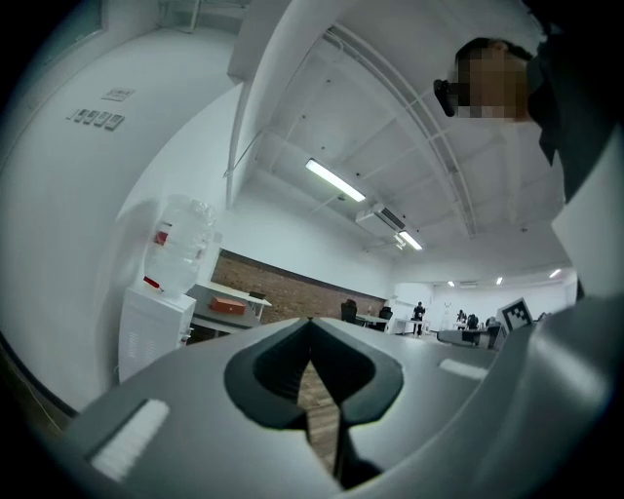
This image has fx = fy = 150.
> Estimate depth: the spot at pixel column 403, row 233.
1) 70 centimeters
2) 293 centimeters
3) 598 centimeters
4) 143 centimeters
2) 293 centimeters
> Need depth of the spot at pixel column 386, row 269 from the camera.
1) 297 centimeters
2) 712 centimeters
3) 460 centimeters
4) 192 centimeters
3) 460 centimeters
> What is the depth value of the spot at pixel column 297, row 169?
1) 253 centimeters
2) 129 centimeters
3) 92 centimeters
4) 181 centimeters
1) 253 centimeters
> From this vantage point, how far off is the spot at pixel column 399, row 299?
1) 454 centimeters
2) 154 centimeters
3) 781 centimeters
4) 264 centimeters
1) 454 centimeters
